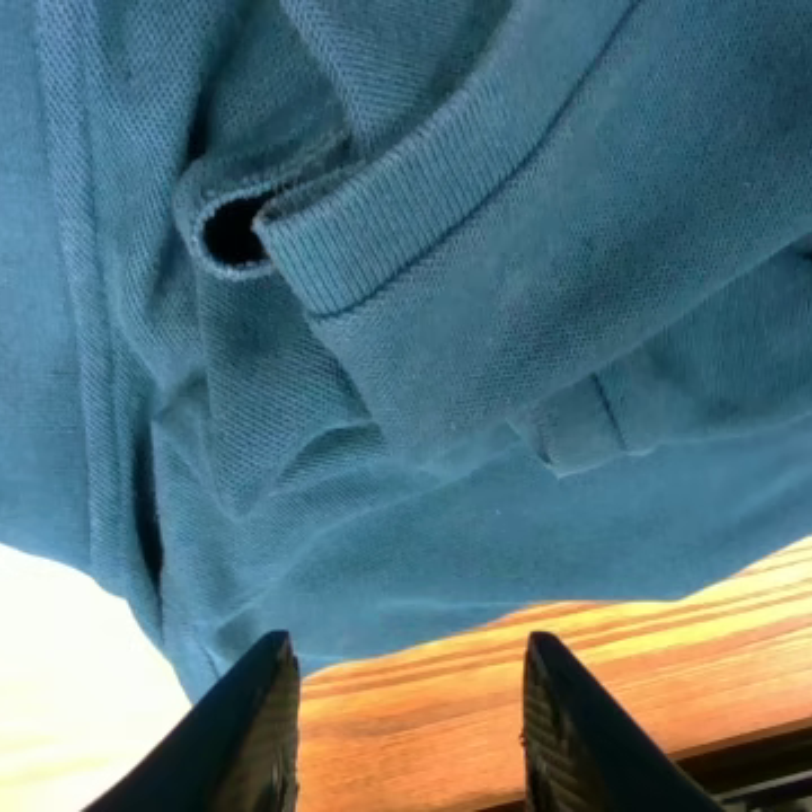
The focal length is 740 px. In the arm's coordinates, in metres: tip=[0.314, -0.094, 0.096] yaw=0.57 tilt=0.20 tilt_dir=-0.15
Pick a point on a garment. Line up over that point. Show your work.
Garment: pixel (763, 201)
Spot straight below the gripper: (350, 304)
Gap right in the picture ≈ 0.090 m
Gap up in the picture ≈ 0.030 m
Picture right, in the arm's axes = (cos(yaw), sin(yaw)) = (cos(0.57), sin(0.57)) = (0.842, 0.540)
Picture up, in the arm's axes = (-sin(yaw), cos(yaw)) = (-0.540, 0.842)
Move = gap right · picture right + gap up · picture up = 0.090 · (0.842, 0.540) + 0.030 · (-0.540, 0.842) = (0.060, 0.074) m
Goal = tip + move = (0.314, -0.094) + (0.060, 0.074) = (0.374, -0.020) m
Distance to move = √(0.060² + 0.074²) = 0.095 m
Lined up before the move (within 0.02 m)? 0.095 ≥ 0.02, so no
